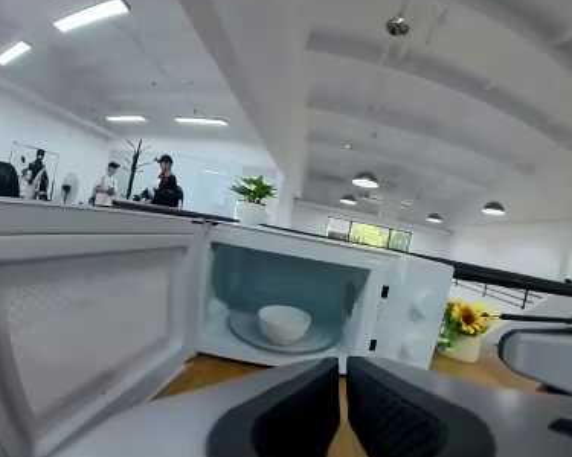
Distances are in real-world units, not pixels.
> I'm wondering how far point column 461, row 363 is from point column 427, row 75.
Approximately 364 cm.
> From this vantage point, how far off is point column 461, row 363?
The depth is 42 cm.
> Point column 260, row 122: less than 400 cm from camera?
yes
